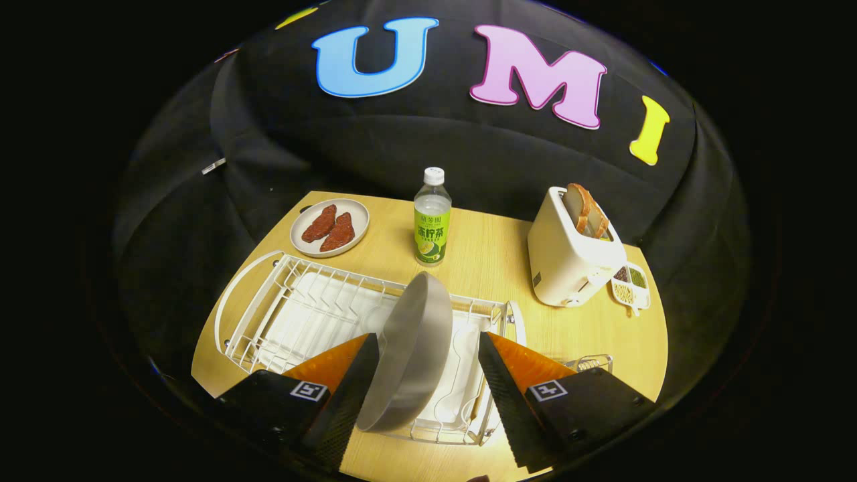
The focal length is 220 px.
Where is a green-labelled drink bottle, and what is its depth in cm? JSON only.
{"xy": [432, 217], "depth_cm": 32.2}
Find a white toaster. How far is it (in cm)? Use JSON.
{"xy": [573, 257], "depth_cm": 27.0}
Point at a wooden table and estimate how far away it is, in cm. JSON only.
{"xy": [495, 255], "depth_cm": 44.7}
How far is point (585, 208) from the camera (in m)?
0.28
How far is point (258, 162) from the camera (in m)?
0.53
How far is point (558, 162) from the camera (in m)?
0.47
